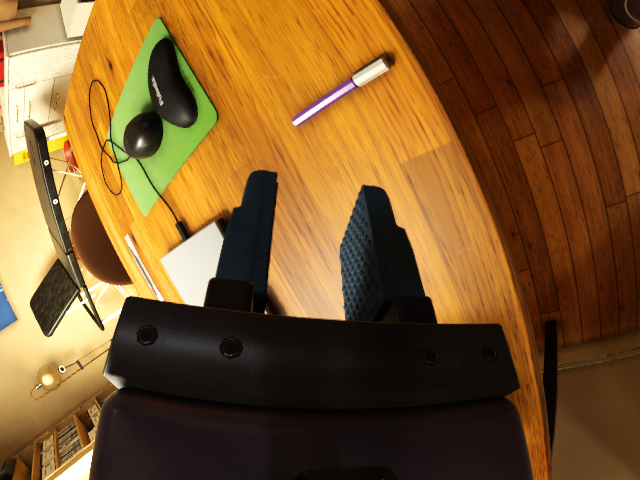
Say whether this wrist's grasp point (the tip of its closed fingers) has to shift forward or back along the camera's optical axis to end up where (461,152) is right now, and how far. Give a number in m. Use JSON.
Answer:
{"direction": "forward", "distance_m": 0.082}

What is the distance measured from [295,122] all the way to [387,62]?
3.80 inches

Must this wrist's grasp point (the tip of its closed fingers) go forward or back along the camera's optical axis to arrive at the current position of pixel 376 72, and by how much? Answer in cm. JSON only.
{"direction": "forward", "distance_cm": 8.0}

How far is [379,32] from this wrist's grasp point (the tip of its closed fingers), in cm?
16.8

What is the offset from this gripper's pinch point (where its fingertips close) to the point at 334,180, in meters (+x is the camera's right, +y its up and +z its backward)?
(0.016, 0.042, -0.152)

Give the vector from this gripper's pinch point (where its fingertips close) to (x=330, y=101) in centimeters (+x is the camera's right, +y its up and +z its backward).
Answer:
(1.2, 10.0, -11.1)

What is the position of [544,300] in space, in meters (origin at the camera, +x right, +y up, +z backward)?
(0.770, -0.208, -0.909)

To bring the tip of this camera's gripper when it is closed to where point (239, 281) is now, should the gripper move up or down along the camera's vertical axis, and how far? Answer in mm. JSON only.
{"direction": "down", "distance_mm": 21}

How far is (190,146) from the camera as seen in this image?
36.9 cm

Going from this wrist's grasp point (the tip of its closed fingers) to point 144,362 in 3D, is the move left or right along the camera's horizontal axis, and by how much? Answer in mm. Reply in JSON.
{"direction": "left", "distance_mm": 31}

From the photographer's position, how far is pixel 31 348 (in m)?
2.11

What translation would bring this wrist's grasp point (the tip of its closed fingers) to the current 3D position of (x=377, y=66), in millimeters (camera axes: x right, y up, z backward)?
(45, 115, -76)

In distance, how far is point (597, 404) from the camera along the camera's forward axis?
0.63 meters

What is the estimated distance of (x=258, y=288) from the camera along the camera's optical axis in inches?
3.13

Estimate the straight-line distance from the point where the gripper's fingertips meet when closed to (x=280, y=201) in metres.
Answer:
0.20

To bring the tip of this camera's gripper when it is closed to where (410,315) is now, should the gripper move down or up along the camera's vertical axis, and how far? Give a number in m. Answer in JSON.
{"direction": "down", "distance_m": 0.030}

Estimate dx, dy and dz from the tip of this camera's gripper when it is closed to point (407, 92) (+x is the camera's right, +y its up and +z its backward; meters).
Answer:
(0.068, 0.098, -0.084)

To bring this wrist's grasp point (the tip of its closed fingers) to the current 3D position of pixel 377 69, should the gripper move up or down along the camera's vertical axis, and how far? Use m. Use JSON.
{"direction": "up", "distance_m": 0.113}
